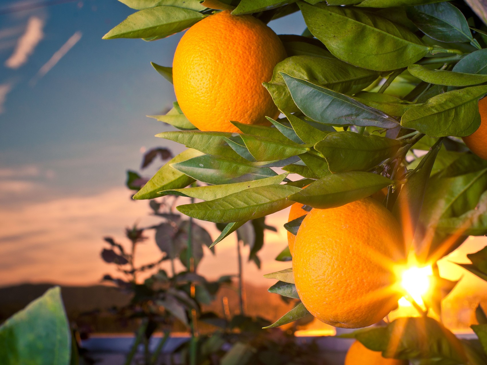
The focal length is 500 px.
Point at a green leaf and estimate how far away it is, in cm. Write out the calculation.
Location: (224, 188)
Edges: (164, 194), (288, 174)
Size in the image = √((288 - 164)² + (194 - 174)²) = 126 px
Physical size ≈ 8.5 cm
Distance = focal length · physical size / size in the image = 500 · 8.5 / 126 = 33.7 cm
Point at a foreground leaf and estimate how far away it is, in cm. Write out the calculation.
Location: (363, 37)
Edges: (302, 14), (421, 57)
Size in the image = √((421 - 302)² + (57 - 14)²) = 127 px
Physical size ≈ 8.4 cm
Distance = focal length · physical size / size in the image = 500 · 8.4 / 127 = 33.1 cm
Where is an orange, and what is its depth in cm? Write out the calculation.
Location: (348, 262)
Edges: (341, 326), (356, 201)
Size in the image = √((356 - 341)² + (326 - 201)²) = 126 px
Physical size ≈ 7.7 cm
Distance = focal length · physical size / size in the image = 500 · 7.7 / 126 = 30.6 cm
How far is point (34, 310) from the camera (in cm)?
21.5
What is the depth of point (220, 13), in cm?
35.6
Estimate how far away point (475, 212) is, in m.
0.407
